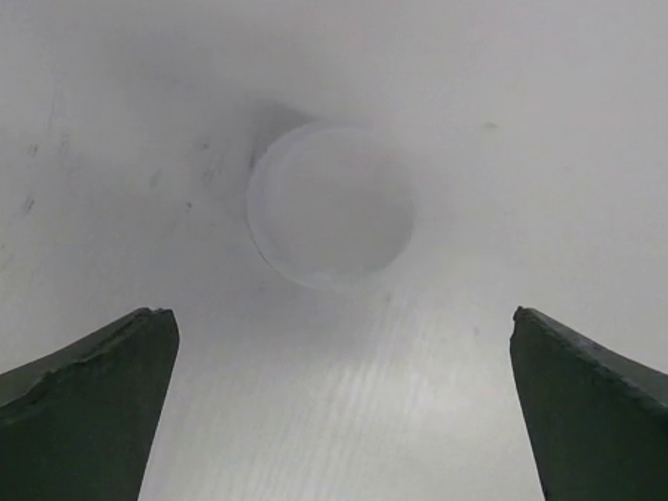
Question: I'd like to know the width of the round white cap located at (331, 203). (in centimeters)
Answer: Approximately 6.8 centimeters

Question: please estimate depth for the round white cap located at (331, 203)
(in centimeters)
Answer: Approximately 23.1 centimeters

